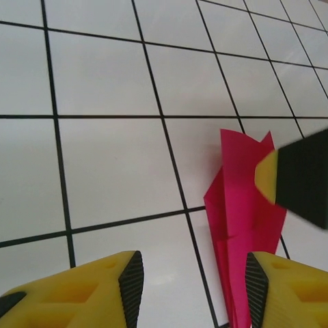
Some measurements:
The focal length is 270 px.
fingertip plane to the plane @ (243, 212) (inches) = 5.3
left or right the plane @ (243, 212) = right
